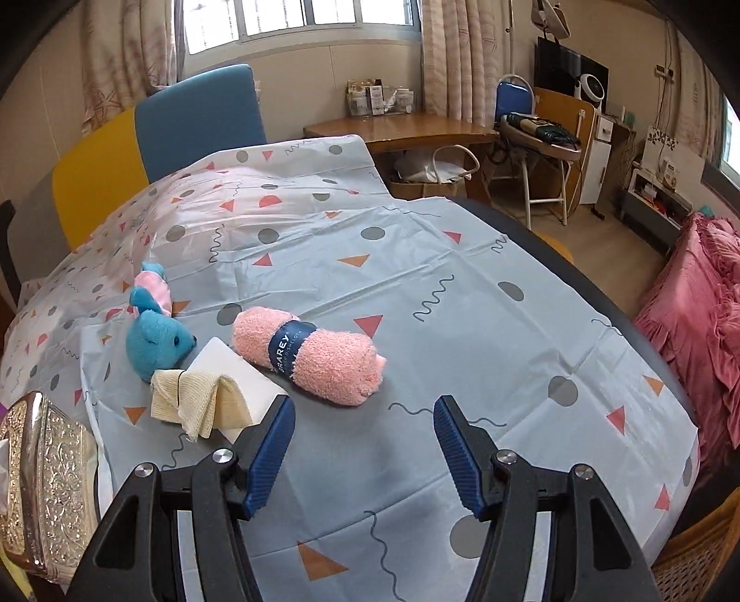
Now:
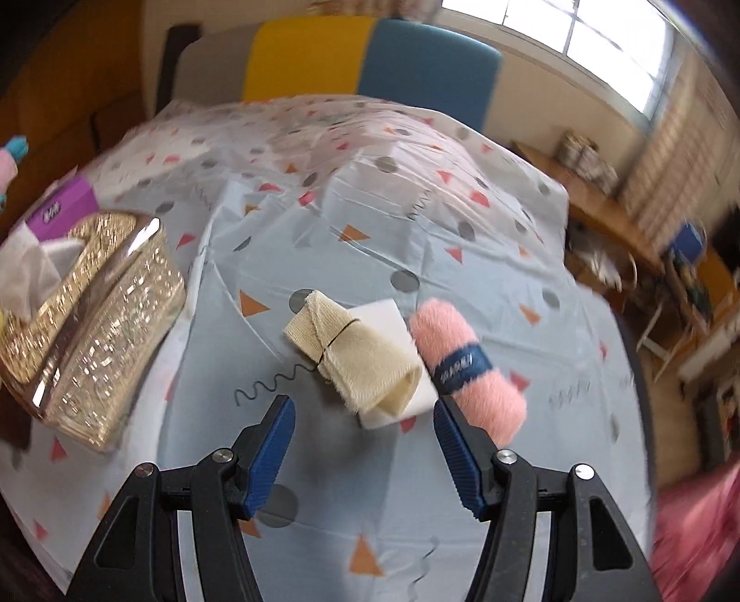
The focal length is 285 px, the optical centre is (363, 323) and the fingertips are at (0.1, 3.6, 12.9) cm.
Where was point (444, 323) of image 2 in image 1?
[253, 326]
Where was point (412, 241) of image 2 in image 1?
[222, 278]
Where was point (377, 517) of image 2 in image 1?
[303, 521]
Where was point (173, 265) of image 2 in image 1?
[69, 418]
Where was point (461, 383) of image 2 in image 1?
[291, 362]
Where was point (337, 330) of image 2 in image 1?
[175, 389]
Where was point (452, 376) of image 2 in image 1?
[282, 362]
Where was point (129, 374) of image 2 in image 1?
[85, 515]
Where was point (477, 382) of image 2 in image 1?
[300, 353]
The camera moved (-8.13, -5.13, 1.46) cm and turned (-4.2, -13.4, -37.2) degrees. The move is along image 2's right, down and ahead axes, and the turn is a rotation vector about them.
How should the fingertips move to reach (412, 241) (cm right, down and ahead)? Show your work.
In image 1: (222, 278)
Lens distortion: too large to triangulate
Estimated depth ≈ 31.5 cm
Right of the camera ≈ 5.7 cm
Down from the camera ≈ -9.5 cm
Offset = (right, down, depth) − fingertips = (5.7, -9.5, 31.5) − (0.1, 3.6, 12.9) = (5.6, -13.1, 18.6) cm
If I closed now, would that point be between the fingertips? no
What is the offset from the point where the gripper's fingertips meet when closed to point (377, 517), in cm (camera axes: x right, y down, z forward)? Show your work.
In image 1: (303, 521)
Lens distortion: too large to triangulate
Estimated depth ≈ 16.0 cm
Right of the camera ≈ 0.9 cm
Down from the camera ≈ 13.1 cm
Offset = (right, down, depth) − fingertips = (0.9, 13.1, 16.0) − (0.1, 3.6, 12.9) = (0.8, 9.5, 3.1) cm
If I closed now, would that point be between the fingertips? no
